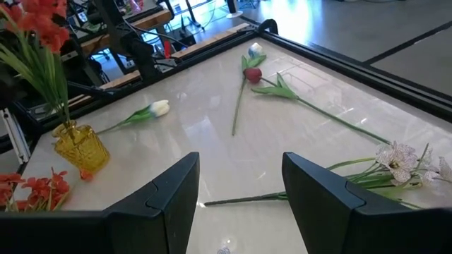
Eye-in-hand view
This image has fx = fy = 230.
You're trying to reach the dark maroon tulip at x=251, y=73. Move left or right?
right
